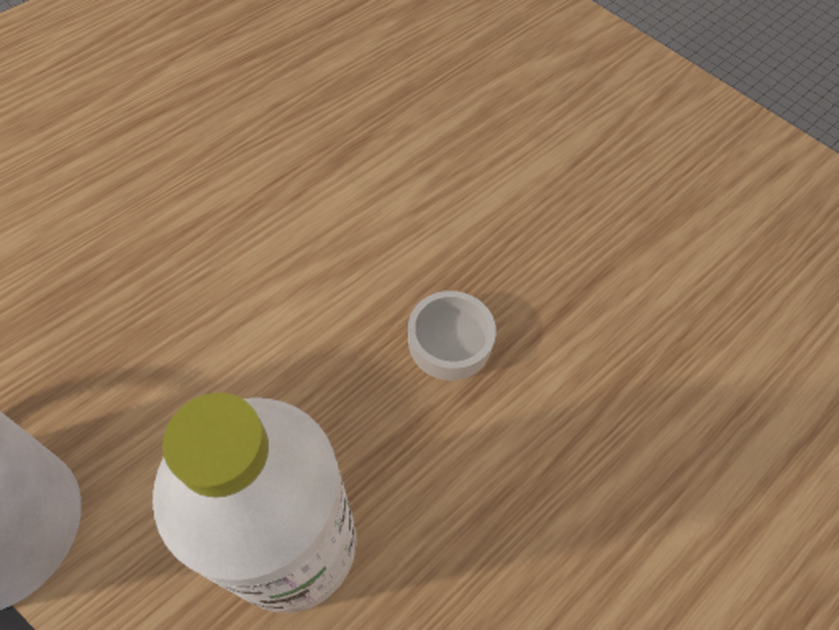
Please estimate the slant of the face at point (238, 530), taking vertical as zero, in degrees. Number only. 33
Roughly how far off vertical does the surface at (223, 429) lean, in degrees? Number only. 90
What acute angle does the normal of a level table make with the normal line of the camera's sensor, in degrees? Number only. 30
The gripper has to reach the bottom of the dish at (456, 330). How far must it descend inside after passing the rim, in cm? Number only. 1.5
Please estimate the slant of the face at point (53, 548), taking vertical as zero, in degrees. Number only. 3
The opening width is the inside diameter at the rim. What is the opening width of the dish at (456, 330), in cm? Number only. 4.4
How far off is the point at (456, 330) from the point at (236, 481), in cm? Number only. 22.6
